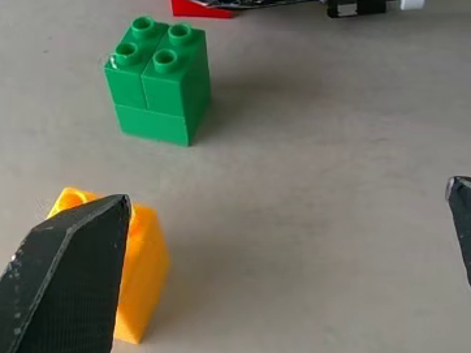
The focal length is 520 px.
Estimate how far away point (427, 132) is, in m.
0.218
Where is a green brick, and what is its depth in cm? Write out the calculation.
Pixel: (129, 60)
Edges: (120, 104), (144, 16)
Size in the image = √((144 - 120)² + (104 - 16)²) = 91 px
Real size ≈ 3.7 cm
Distance = focal length × real size / size in the image = 520 × 3.7 / 91 = 21.1 cm
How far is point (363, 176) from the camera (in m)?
0.206
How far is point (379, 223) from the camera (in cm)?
19.3
